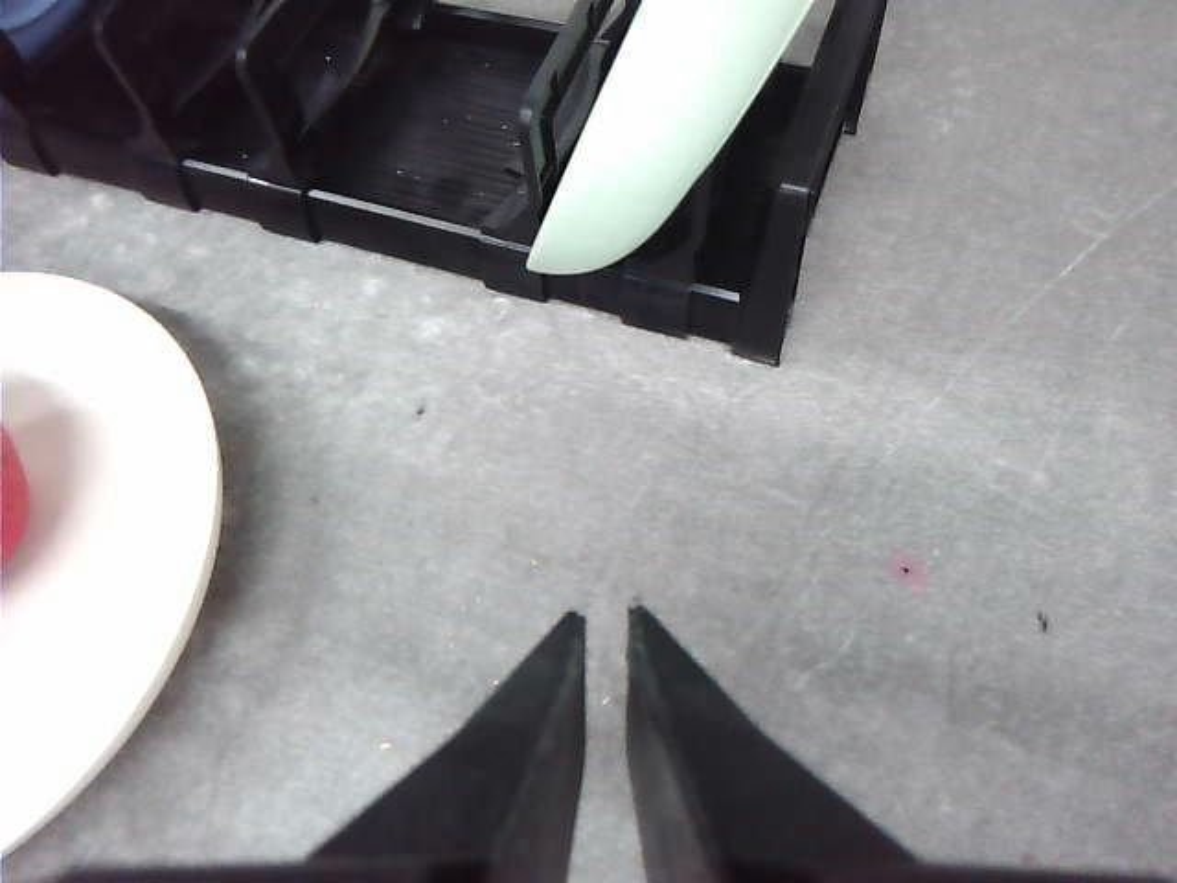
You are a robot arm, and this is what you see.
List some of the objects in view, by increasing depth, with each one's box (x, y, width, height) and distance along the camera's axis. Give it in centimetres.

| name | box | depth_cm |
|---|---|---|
| white plate | [528, 0, 285, 274] | 15.3 |
| red object | [0, 429, 29, 134] | 23.9 |
| white plate | [0, 274, 221, 578] | 27.9 |
| black dish rack | [0, 0, 886, 364] | 32.2 |

